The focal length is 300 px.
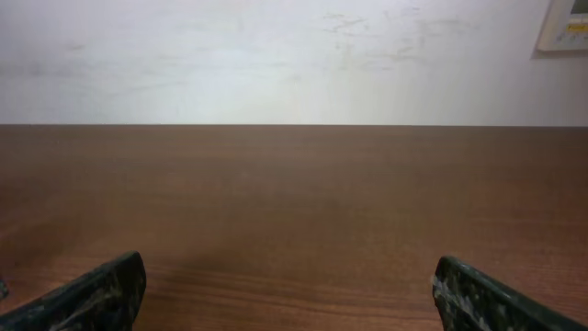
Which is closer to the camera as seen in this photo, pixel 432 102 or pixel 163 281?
pixel 163 281

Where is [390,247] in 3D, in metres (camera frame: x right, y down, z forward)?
(0.109, 0.091, 0.326)

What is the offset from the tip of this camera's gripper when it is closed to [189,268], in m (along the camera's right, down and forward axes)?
(-0.108, 0.075, 0.221)

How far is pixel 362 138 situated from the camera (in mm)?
563

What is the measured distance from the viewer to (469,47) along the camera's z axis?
0.52m

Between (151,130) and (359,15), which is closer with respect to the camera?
(359,15)

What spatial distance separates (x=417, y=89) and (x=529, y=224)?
1.009ft

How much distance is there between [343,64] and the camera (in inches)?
22.00

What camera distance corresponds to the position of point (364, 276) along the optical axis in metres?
0.29

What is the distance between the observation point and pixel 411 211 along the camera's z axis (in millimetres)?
376

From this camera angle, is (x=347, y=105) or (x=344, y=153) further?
(x=347, y=105)

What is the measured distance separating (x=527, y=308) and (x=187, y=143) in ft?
1.91

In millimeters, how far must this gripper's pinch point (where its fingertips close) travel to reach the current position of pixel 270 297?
207

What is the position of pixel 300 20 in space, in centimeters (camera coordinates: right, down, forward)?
(1.7, -25.6, 53.1)

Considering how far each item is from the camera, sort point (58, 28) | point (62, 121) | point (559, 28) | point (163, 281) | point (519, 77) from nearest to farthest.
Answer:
1. point (163, 281)
2. point (559, 28)
3. point (519, 77)
4. point (58, 28)
5. point (62, 121)

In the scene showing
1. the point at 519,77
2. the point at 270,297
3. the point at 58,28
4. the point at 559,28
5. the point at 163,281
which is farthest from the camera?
the point at 58,28

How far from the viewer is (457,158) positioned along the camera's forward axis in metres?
0.48

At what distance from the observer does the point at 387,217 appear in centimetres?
37.0

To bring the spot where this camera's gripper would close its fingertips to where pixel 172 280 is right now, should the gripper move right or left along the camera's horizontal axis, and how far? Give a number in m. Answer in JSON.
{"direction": "left", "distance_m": 0.121}

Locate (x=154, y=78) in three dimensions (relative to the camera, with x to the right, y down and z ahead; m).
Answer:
(-0.286, -0.179, 0.621)

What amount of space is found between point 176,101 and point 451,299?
652 millimetres

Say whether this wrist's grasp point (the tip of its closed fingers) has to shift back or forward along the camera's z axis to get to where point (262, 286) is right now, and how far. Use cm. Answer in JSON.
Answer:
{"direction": "forward", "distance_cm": 19.7}

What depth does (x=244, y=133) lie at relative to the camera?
0.61 metres

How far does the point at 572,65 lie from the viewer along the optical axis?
1.676 feet

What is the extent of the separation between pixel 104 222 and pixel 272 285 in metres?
0.25

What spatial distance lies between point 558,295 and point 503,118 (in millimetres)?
404

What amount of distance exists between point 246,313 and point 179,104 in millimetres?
501
